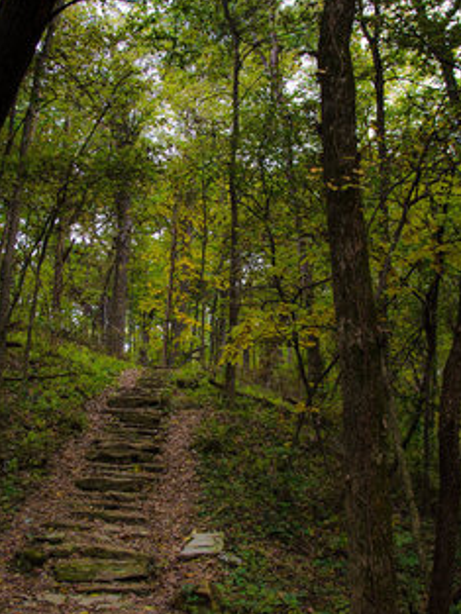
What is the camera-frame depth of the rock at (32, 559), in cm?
552.7
